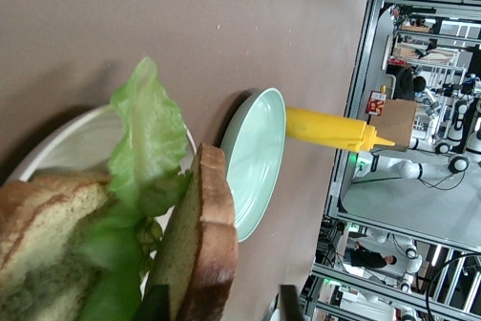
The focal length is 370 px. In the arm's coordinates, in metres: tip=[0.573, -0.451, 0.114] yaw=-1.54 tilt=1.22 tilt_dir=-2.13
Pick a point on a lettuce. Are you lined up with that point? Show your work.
Lettuce: pixel (145, 151)
Spot straight below the gripper: (85, 249)
Error right in the picture ≈ 0.053 m
Error up in the picture ≈ 0.028 m
Picture right, in the arm's axes = (cos(yaw), sin(yaw)) = (cos(-1.54), sin(-1.54)) = (0.031, -1.000)
Picture up, in the arm's axes = (-sin(yaw), cos(yaw)) = (1.000, 0.031)
Move = error right × picture right + error up × picture up = 0.053 × (0.031, -1.000) + 0.028 × (1.000, 0.031) = (0.030, -0.052) m
Goal = tip + move = (0.573, -0.451) + (0.030, -0.052) = (0.603, -0.503) m
Distance to move = √(0.030² + (-0.052)²) = 0.060 m
Lined up (within 0.02 m)? 0.060 ≥ 0.02, so no
